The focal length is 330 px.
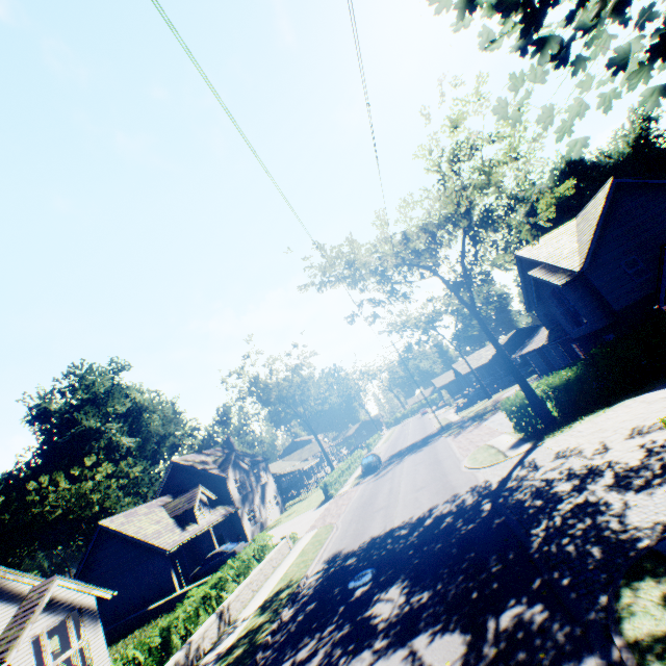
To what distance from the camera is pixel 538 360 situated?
37.4 meters

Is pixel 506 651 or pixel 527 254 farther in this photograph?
pixel 527 254

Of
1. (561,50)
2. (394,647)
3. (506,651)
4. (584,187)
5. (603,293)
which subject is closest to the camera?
(561,50)

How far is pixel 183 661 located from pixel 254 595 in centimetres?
479

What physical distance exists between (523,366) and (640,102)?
5584 cm

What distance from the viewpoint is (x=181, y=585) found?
2764cm

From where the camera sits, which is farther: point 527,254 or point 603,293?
point 527,254

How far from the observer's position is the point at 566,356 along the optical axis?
101ft

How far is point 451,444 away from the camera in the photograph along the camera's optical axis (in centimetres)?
2780

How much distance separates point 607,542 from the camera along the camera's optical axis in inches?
289

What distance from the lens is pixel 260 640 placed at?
1130 centimetres

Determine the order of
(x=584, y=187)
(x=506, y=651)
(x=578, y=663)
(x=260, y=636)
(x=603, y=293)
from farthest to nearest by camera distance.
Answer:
(x=584, y=187), (x=603, y=293), (x=260, y=636), (x=506, y=651), (x=578, y=663)

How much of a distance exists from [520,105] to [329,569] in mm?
17154

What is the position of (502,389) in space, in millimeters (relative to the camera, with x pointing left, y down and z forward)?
(-23788, 7978, 46844)

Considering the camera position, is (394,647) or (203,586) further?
(203,586)

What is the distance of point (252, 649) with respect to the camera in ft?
36.0

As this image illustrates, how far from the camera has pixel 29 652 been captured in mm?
15008

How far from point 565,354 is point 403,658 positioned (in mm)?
31212

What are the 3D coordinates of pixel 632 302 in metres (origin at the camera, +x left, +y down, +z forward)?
(-19.29, -1.98, 21.47)

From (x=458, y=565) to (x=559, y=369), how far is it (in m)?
14.8

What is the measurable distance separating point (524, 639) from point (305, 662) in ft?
19.9

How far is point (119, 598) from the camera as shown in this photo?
25.7 m

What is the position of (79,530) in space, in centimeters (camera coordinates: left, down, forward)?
(3612, 2811, 4747)
